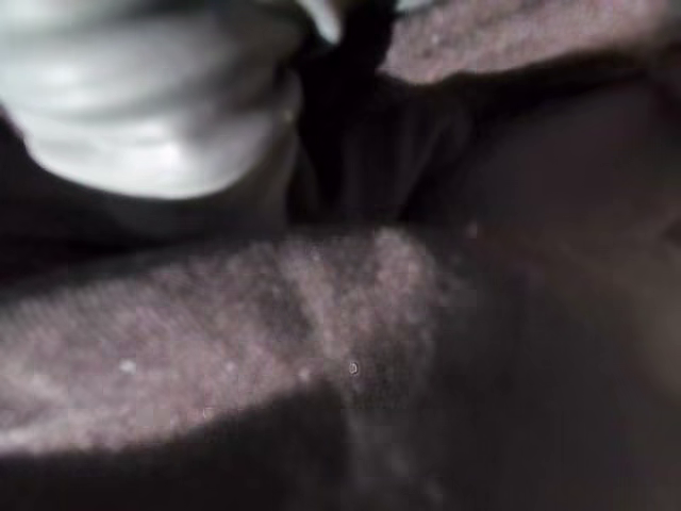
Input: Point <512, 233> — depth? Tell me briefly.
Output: Roughly 3.9 inches from the viewpoint.
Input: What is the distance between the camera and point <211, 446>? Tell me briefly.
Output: 2.3 inches from the camera.
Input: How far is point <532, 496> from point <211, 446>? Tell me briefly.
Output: Estimated: 2.4 inches.
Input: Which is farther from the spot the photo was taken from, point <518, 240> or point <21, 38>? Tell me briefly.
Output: point <518, 240>
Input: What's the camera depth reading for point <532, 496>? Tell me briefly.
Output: Approximately 2.5 inches.
